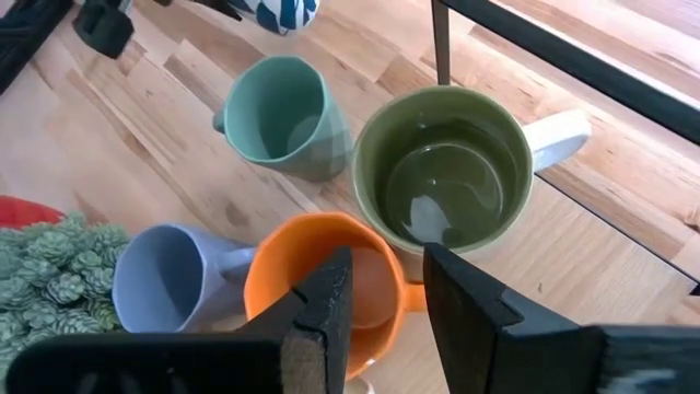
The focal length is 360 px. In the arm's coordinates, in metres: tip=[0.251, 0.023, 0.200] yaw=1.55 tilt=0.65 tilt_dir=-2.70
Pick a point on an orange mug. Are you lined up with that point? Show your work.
Orange mug: at (282, 263)
Where the gripper would land, going straight down: (448, 268)
Gap right in the picture ~ -0.090 m
Gap up in the picture ~ 0.001 m
Picture right, in the arm's axes = (cos(yaw), sin(yaw)) = (cos(1.55), sin(1.55)) = (0.021, 1.000)
Picture up, in the arm's axes = (-sin(yaw), cos(yaw)) = (-1.000, 0.021)
Move = gap right * picture right + gap up * picture up = -0.090 * (0.021, 1.000) + 0.001 * (-1.000, 0.021) = (-0.003, -0.090) m
Target = tip + move = (0.251, 0.023) + (-0.003, -0.090) = (0.248, -0.067) m
Distance to move = sqrt((-0.003)**2 + (-0.090)**2) = 0.090 m
Lined up (within 0.02 m)? 0.090 >= 0.02, so no
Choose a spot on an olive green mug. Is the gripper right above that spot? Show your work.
Olive green mug: at (443, 176)
Where the gripper would land, going straight down: (448, 268)
Gap right in the picture ~ 0.003 m
Gap up in the picture ~ 0.070 m
Picture right, in the arm's axes = (cos(yaw), sin(yaw)) = (cos(1.55), sin(1.55)) = (0.021, 1.000)
Picture up, in the arm's axes = (-sin(yaw), cos(yaw)) = (-1.000, 0.021)
Move = gap right * picture right + gap up * picture up = 0.003 * (0.021, 1.000) + 0.070 * (-1.000, 0.021) = (-0.070, 0.004) m
Target = tip + move = (0.251, 0.023) + (-0.070, 0.004) = (0.181, 0.027) m
Distance to move = sqrt((-0.070)**2 + 0.004**2) = 0.070 m
Lined up (within 0.02 m)? 0.070 >= 0.02, so no
